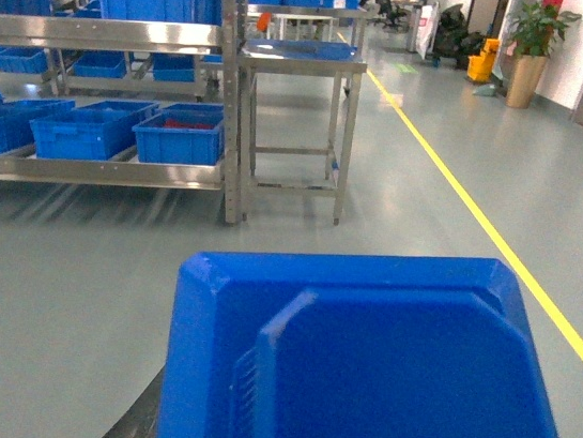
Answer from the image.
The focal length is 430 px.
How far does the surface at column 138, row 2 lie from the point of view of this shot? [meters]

1.56 m or so.

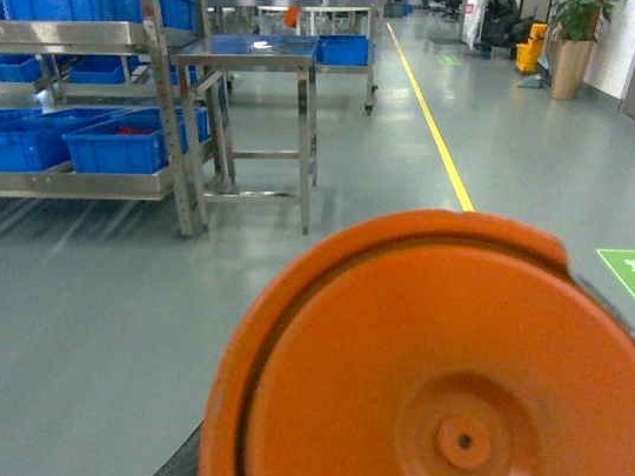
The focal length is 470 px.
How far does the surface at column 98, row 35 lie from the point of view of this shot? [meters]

1.62 m or so.

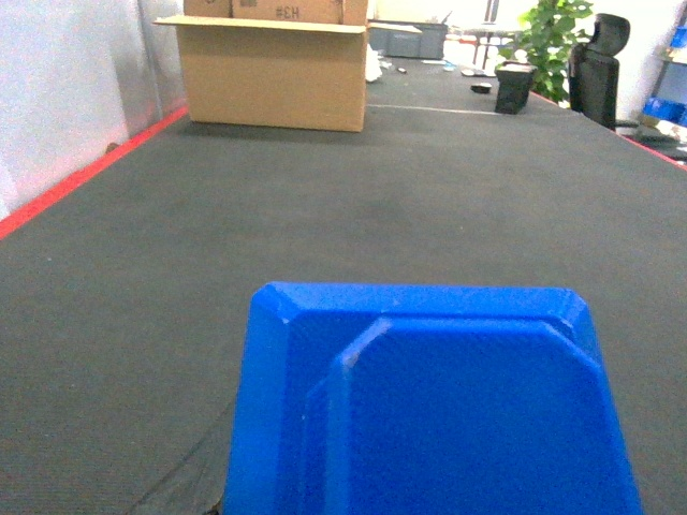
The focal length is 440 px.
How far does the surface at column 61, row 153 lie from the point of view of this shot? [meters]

0.77 m or so.

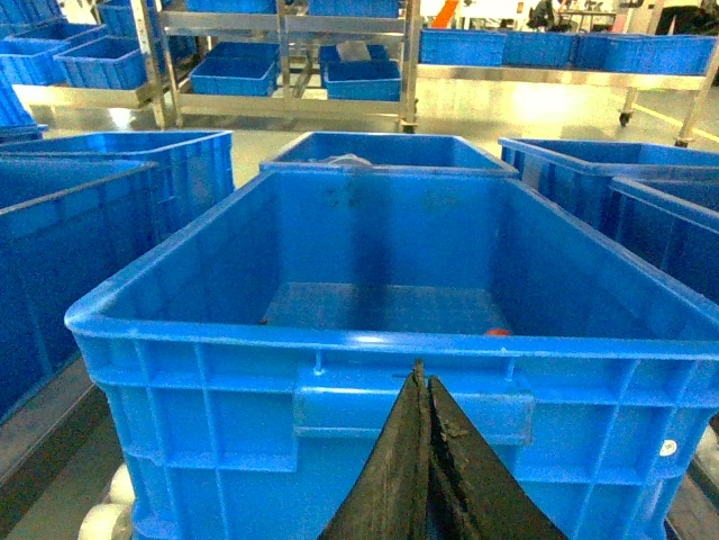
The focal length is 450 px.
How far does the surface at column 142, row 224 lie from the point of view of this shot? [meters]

0.58 m or so.

